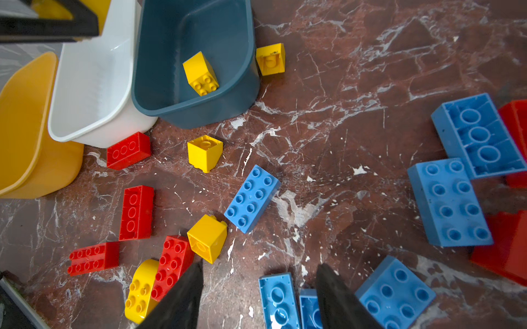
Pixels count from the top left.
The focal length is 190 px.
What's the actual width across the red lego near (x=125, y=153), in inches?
Something like 1.5 inches.
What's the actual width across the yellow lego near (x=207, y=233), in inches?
Something like 1.5 inches.
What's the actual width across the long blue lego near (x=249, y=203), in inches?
Something like 1.4 inches.
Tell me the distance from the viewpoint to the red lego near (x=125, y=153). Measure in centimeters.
It's 27.6 centimeters away.
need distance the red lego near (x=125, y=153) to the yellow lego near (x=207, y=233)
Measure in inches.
Around 7.2 inches.
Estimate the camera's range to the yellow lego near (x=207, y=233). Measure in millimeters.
Maybe 200 millimeters.
